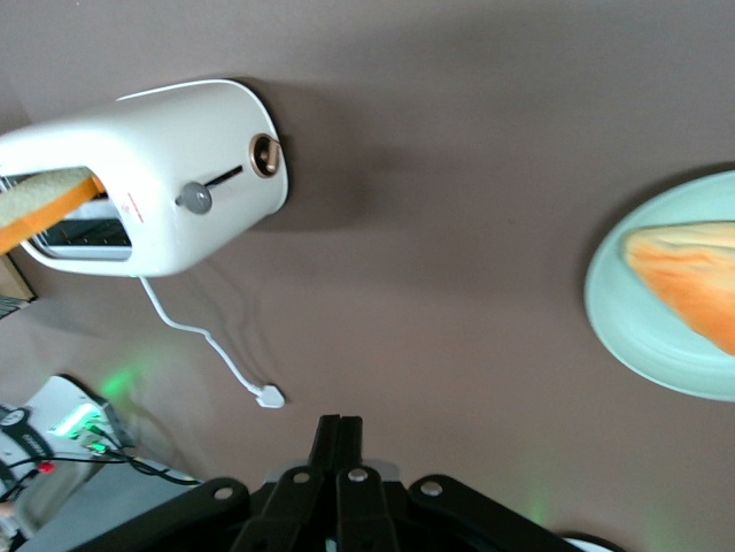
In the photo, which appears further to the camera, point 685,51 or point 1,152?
point 1,152

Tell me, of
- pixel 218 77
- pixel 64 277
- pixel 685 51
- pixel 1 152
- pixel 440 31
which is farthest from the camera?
pixel 64 277

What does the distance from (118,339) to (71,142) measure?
55.9 centimetres

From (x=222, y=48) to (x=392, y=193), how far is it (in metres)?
0.205

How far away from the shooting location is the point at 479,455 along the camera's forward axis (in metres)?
0.556

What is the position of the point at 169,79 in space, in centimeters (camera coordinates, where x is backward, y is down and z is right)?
(-44.4, -19.9, -20.6)

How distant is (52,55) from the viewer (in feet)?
1.606

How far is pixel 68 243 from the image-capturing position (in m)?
0.393

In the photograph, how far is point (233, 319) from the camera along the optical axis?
610 millimetres

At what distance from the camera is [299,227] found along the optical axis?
0.478 m

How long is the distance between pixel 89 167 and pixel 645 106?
0.392 m

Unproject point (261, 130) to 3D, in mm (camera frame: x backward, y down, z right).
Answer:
(-392, -130, -99)

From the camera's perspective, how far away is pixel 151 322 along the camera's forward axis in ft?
2.298

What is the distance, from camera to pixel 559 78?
1.024 ft

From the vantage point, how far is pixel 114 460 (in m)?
0.999

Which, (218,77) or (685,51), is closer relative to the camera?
(685,51)

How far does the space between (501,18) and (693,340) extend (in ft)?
0.980
